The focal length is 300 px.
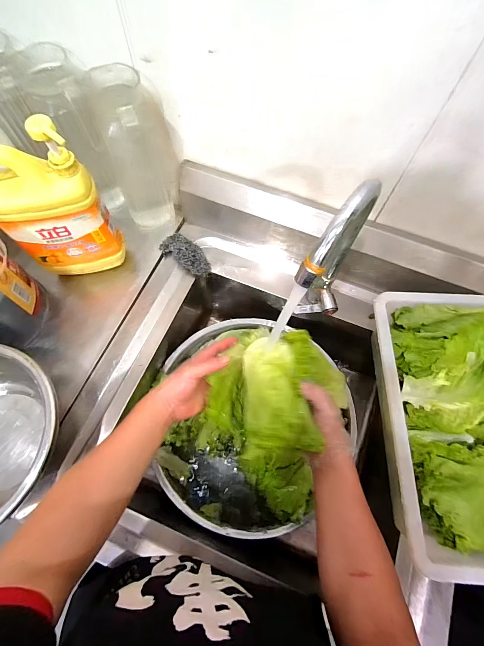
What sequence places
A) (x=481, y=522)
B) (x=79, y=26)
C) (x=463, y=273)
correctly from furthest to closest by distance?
1. (x=463, y=273)
2. (x=79, y=26)
3. (x=481, y=522)

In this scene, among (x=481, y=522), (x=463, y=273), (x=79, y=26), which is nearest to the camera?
(x=481, y=522)

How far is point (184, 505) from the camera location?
1.570ft

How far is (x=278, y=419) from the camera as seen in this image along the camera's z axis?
1.085ft

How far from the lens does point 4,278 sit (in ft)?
1.356

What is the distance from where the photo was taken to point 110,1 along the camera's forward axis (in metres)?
0.356

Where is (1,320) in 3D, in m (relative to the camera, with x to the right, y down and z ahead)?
(-0.341, -0.003, 0.426)

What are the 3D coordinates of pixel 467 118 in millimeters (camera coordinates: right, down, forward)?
(241, -219, 328)

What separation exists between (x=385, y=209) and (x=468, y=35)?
200 mm

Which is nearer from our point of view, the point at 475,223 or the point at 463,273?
the point at 475,223

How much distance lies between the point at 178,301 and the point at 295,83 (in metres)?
0.351

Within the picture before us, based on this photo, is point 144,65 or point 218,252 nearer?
point 144,65

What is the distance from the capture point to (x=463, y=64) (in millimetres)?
293

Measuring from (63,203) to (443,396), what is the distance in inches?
22.58

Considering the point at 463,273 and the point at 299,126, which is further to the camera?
the point at 463,273

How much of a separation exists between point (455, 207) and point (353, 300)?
20.3 centimetres

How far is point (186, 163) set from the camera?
512 mm

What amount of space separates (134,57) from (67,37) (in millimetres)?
99

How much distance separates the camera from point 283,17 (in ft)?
1.046

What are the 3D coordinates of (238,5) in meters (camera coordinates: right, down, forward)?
(-0.004, -0.336, 0.329)

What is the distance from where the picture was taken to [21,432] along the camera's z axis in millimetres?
434

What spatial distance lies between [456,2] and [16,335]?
0.632m

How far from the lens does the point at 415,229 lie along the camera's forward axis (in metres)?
0.473
